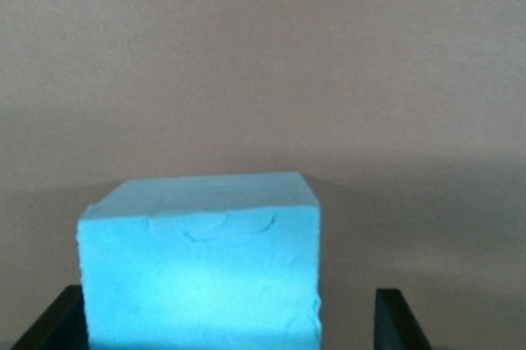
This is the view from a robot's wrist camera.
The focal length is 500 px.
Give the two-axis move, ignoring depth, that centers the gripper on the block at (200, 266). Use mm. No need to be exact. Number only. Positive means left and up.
[7, 28]
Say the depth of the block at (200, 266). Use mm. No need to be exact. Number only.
122
